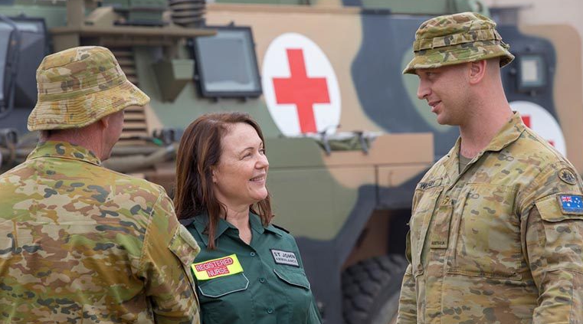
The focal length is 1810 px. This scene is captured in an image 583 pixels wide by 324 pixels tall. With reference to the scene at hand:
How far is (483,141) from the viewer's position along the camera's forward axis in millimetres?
5259

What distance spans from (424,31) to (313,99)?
7254mm

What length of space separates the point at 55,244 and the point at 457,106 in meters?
1.38

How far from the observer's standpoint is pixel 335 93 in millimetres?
12815

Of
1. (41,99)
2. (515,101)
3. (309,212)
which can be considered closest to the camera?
(41,99)

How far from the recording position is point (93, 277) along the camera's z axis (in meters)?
4.39

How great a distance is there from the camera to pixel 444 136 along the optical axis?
13.5 metres

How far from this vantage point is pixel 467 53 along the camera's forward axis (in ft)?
16.9

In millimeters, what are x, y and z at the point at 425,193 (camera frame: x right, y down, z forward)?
(411, 96, 5534)

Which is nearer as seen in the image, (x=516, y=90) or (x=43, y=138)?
(x=43, y=138)

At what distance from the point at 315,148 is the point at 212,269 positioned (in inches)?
229

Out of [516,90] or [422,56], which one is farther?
[516,90]

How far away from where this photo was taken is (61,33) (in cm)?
1092

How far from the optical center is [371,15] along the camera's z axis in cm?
1371

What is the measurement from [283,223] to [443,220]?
547cm

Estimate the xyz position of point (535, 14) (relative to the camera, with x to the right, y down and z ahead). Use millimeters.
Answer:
(4060, -2464, 30077)

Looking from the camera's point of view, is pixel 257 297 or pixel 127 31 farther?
pixel 127 31

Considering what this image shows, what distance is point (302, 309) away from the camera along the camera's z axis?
17.8 feet

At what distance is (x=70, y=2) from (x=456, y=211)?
6.28 m

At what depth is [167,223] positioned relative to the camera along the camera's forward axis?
454cm

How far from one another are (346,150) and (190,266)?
6.50 m

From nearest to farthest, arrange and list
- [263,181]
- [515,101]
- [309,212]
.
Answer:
[263,181]
[309,212]
[515,101]

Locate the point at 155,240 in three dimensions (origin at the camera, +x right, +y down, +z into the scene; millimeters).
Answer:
(-338, 195, 4469)
